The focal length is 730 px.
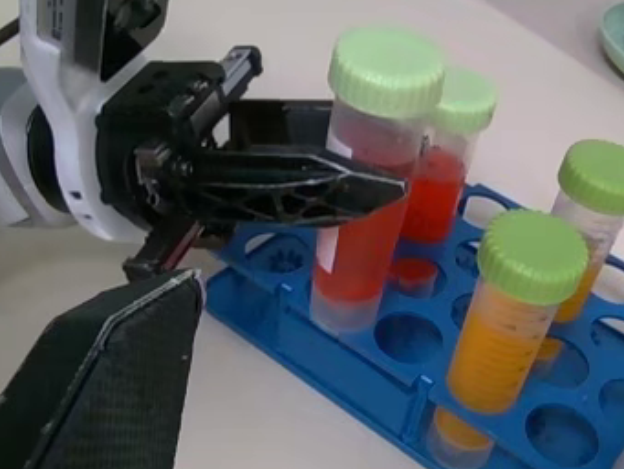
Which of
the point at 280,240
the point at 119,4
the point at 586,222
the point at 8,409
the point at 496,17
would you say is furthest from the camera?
the point at 496,17

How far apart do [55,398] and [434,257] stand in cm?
27.7

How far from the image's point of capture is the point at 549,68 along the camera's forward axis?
586 mm

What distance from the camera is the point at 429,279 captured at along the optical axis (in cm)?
32.4

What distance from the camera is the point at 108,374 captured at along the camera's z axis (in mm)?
71

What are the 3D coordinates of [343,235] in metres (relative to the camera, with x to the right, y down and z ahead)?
(0.012, 0.000, 0.261)

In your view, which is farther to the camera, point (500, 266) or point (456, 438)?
point (456, 438)

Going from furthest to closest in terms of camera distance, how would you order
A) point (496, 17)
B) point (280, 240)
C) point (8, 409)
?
point (496, 17) > point (280, 240) > point (8, 409)

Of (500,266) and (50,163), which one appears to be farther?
(50,163)

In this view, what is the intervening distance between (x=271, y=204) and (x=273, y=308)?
114mm

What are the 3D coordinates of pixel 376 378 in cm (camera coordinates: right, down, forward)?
(2.7, 5.9, 29.4)

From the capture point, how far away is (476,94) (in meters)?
0.296

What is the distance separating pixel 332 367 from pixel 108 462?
242 mm

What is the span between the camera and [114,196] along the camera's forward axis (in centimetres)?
25.5

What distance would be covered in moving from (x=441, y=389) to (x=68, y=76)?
171 millimetres

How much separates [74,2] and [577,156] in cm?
18.3

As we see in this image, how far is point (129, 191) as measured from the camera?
0.253 m

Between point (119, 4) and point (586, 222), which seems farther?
point (586, 222)

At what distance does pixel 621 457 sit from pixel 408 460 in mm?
92

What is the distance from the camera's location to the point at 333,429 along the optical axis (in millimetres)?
310

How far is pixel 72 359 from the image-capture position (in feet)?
0.230

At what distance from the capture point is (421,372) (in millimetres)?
278

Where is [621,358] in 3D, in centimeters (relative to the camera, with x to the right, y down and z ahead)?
(14.1, 5.6, 31.3)
